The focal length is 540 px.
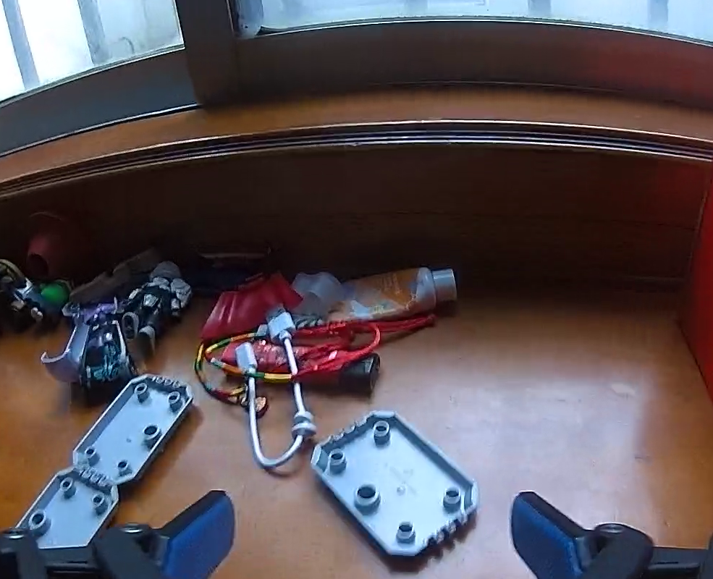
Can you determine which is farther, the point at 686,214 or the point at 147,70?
the point at 147,70

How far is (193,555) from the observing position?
0.096m

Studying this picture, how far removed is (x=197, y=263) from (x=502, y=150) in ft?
0.685

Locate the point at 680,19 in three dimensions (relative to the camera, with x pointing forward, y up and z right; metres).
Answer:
(0.411, 0.279, 0.306)

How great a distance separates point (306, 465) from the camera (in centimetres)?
22.8

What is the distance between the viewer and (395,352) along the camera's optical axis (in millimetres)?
282

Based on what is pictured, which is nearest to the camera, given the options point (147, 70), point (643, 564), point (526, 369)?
point (643, 564)

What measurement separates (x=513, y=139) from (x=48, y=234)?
12.73 inches

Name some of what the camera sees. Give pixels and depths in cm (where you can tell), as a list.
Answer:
- single grey plate (394, 492): 20.5 cm
- raised window ledge (369, 157)

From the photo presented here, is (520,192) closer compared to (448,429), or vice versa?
(448,429)

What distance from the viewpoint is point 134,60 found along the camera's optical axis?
0.431 m

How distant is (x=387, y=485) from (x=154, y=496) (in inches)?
4.24

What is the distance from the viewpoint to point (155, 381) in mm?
274

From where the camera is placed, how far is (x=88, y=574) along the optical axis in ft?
0.238

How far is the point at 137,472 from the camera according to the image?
0.224 metres

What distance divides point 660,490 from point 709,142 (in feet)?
0.661

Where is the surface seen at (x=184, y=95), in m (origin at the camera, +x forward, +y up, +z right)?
(0.433, 0.172, -0.147)

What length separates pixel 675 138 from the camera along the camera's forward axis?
26.4cm
